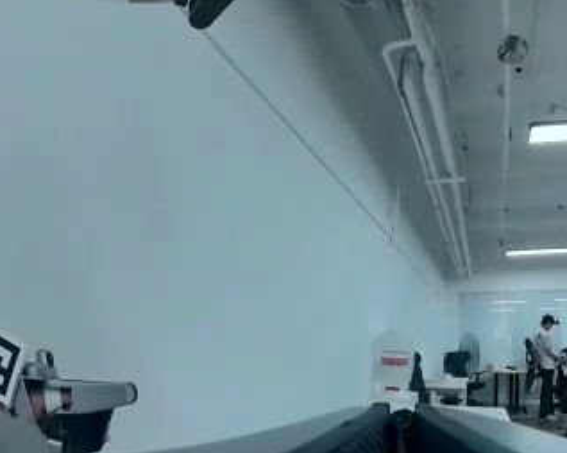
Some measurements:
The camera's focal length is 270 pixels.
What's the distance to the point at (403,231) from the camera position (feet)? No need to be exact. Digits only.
9
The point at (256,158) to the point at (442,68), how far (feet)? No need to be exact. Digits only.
6
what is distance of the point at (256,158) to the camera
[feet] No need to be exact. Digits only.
4
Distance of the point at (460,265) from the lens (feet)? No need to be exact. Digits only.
14
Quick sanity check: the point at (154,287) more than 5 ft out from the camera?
no
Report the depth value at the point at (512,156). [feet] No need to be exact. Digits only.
9
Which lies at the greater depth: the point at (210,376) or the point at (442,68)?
point at (442,68)
